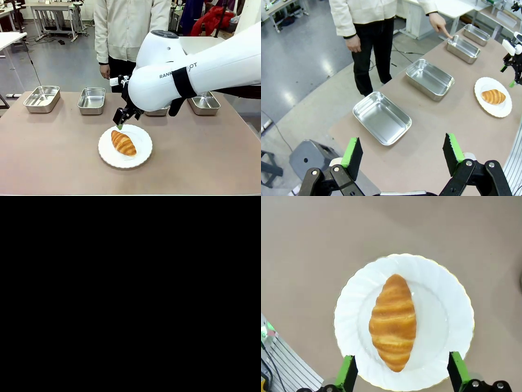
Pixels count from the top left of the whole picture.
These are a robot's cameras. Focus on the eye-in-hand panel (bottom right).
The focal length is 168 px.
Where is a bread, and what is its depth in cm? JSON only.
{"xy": [393, 322], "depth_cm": 21.9}
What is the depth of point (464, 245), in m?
0.233
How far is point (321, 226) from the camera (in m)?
0.258
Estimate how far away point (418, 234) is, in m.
0.240
